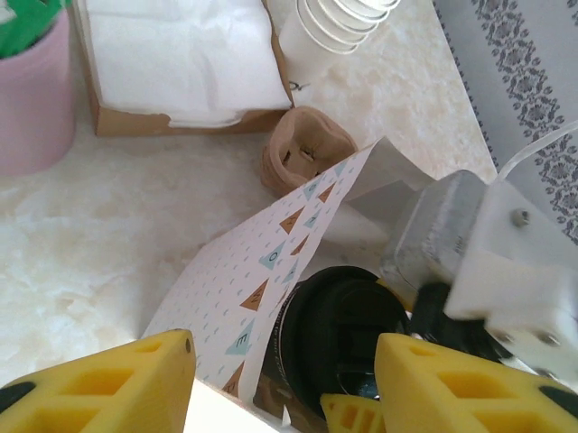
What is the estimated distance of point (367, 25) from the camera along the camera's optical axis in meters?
0.356

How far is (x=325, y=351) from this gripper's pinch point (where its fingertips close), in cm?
8.9

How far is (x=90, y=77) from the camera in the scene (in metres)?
0.319

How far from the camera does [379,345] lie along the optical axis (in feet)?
0.299

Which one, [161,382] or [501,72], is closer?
[161,382]

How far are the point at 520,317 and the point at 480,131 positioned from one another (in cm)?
73.2

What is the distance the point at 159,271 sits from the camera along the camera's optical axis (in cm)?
34.8

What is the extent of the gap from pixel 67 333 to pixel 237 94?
28.2 centimetres

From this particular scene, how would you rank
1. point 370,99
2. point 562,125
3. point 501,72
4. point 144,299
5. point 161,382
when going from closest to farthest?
point 161,382 → point 144,299 → point 370,99 → point 562,125 → point 501,72

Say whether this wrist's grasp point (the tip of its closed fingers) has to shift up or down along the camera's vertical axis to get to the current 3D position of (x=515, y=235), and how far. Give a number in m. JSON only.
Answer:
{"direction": "up", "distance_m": 0.030}

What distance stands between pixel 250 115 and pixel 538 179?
615 mm

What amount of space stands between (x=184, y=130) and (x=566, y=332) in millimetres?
373

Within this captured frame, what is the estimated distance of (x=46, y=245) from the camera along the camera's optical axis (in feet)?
1.013

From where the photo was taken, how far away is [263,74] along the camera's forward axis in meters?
0.406

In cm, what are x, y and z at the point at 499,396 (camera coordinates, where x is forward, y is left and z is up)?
(6.5, -4.0, -3.3)

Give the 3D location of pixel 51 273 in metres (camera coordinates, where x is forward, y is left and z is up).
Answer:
(0.305, 0.201, -0.047)

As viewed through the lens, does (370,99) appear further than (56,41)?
Yes

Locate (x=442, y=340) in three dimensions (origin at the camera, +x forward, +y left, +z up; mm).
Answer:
(92, -41, -32)

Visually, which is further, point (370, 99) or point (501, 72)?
point (501, 72)

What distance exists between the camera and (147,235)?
1.152 ft

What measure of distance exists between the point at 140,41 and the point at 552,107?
2.319 feet

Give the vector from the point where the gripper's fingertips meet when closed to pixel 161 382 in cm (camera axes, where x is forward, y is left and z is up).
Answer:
(-2.2, 2.5, 0.1)

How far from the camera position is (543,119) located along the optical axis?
66.5cm

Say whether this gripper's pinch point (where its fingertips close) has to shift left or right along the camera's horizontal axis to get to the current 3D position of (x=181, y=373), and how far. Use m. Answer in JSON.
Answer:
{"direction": "left", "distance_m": 0.025}

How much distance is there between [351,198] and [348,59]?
1.448 feet

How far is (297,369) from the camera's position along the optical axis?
0.185 metres

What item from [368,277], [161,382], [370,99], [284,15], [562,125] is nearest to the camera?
[161,382]
